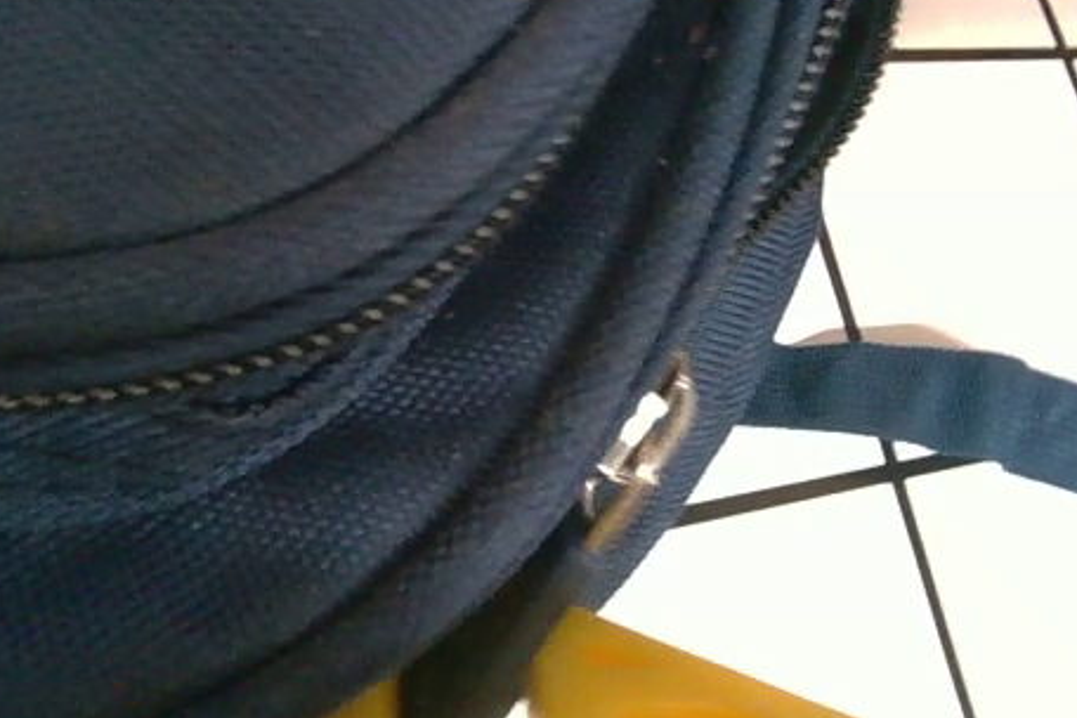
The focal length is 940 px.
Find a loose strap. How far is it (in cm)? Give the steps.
Pixel: (948, 412)
Edge pixels: (944, 457), (968, 351)
Size in pixels = √((968 - 944)² + (457 - 351)²) = 109 px
True size ≈ 2.5 cm
Depth = focal length · true size / size in pixels = 940 · 2.5 / 109 = 21.6 cm
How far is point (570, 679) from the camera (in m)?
0.072
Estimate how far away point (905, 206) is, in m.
0.222
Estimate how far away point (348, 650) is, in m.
0.062
